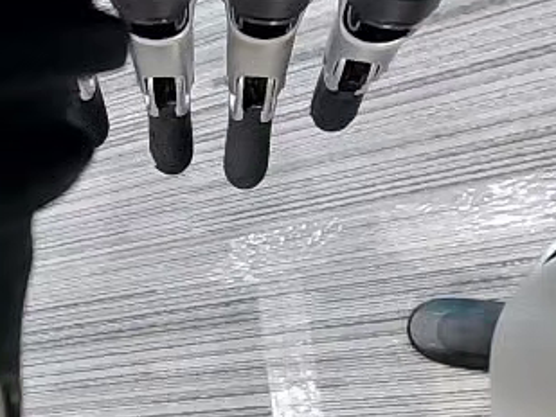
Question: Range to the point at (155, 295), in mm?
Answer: 607 millimeters

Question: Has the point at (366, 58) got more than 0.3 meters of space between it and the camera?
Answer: No

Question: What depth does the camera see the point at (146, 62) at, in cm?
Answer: 12.4 centimeters

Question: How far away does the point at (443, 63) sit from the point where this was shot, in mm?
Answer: 564 millimeters

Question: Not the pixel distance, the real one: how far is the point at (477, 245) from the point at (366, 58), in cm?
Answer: 44.1 centimeters

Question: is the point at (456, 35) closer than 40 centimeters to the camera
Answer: No

